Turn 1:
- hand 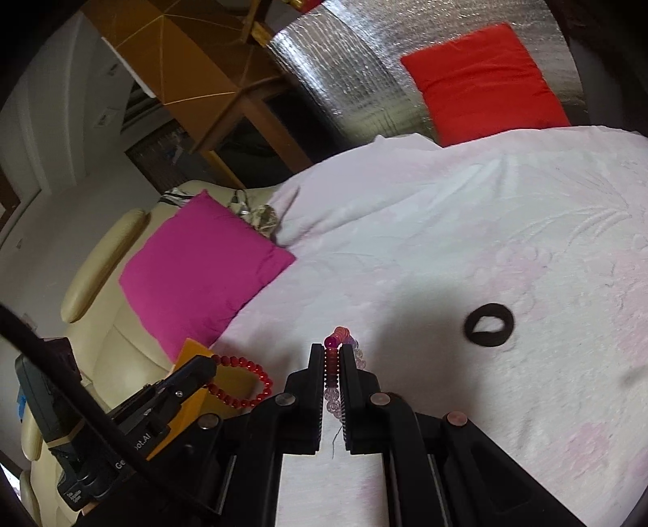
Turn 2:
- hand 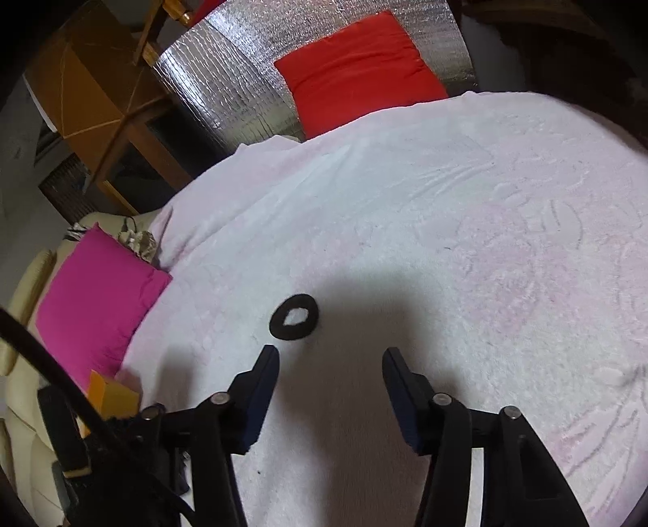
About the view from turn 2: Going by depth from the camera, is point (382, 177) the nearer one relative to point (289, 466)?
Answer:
No.
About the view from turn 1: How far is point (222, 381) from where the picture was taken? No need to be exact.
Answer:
~29 cm.
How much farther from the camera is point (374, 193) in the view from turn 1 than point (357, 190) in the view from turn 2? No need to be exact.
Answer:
19 cm.
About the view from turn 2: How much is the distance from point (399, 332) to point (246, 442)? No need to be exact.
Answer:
~12 cm.
